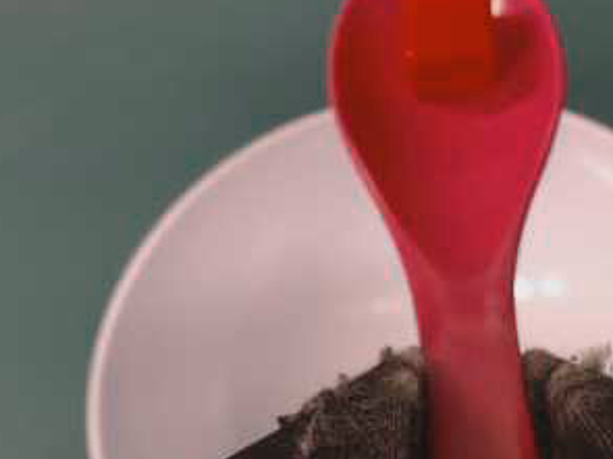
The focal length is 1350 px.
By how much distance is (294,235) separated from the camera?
0.35 meters

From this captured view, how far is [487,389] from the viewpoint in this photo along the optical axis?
14.6 cm

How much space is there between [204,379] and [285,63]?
131mm

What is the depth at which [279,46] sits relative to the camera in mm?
436

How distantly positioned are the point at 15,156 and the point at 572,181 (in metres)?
0.18

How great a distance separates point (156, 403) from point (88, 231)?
10.1 centimetres

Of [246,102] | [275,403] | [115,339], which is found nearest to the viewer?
[115,339]

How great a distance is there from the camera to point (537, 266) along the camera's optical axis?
1.148ft

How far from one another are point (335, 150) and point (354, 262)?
3.3 centimetres

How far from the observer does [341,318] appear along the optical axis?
1.185 ft

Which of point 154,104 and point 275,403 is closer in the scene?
point 275,403

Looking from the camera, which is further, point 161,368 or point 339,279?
point 339,279

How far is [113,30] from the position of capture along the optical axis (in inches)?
17.71

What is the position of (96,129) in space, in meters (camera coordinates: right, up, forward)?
(-0.065, 0.031, 0.429)

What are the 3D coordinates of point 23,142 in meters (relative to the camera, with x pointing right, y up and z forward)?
(-0.088, 0.027, 0.431)

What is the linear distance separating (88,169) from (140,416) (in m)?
0.13

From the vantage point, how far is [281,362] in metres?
0.35

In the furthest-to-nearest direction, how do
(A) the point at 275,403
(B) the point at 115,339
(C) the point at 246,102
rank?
1. (C) the point at 246,102
2. (A) the point at 275,403
3. (B) the point at 115,339

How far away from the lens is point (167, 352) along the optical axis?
0.33 metres

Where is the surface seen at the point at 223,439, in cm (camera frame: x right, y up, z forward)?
(-2.1, -5.2, 33.6)

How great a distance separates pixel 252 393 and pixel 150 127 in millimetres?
113

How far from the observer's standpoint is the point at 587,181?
0.33m

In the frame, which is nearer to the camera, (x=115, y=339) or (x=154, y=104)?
(x=115, y=339)
